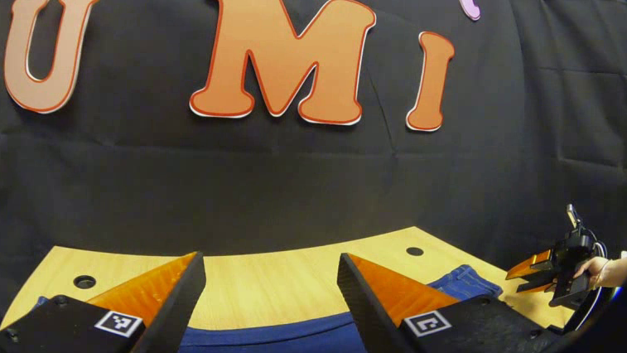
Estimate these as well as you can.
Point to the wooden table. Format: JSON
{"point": [264, 284]}
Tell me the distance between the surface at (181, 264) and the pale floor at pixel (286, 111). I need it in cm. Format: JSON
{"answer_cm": null}
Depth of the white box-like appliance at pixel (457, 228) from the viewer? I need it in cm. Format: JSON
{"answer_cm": null}
